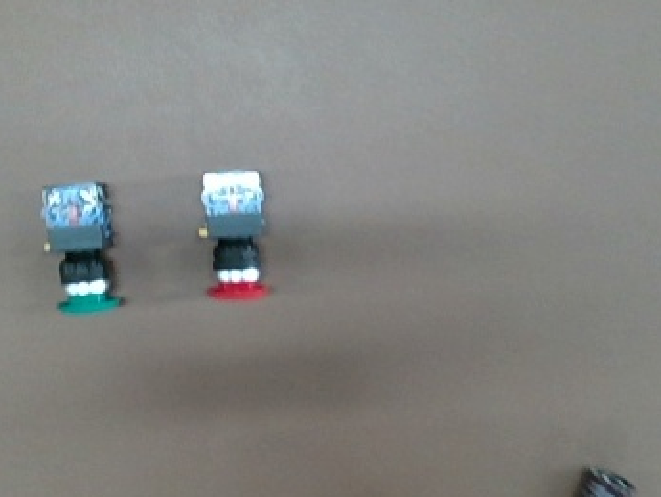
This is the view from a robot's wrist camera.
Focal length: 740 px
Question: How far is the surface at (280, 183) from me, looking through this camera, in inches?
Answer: Close to 18.5 inches.

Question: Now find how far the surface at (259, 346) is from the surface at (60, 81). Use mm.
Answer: Somewhere around 207 millimeters.

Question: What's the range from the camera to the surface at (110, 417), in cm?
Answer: That's 48.0 centimeters.

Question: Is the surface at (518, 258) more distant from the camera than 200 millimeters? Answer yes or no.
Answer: Yes

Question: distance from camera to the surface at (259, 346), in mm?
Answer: It's roughly 482 millimeters from the lens.

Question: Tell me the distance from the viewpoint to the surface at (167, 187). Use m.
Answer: That's 0.462 meters.

